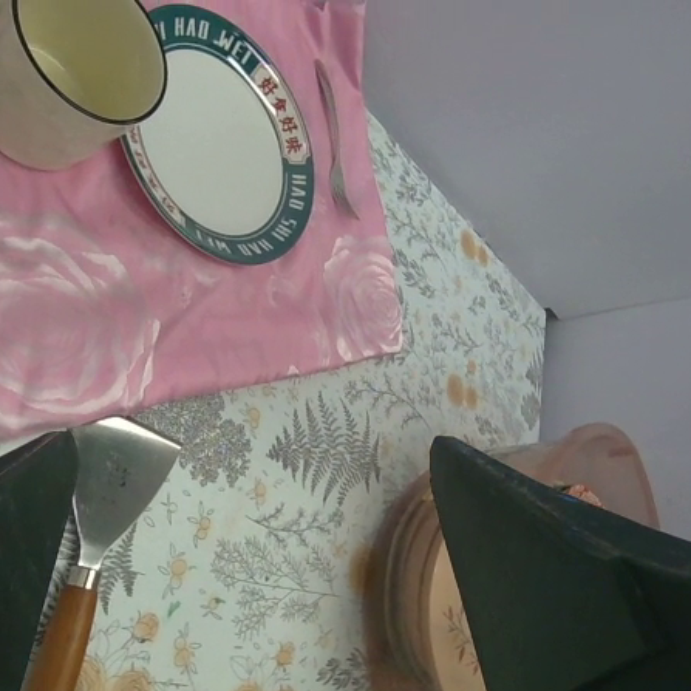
Input: Would pushing the mug toward the gripper mean moving it rightward in the camera's view?
Output: yes
Input: Suppose the image is mirrored across its vertical midline. Is the mug then left or right of centre?
Output: right
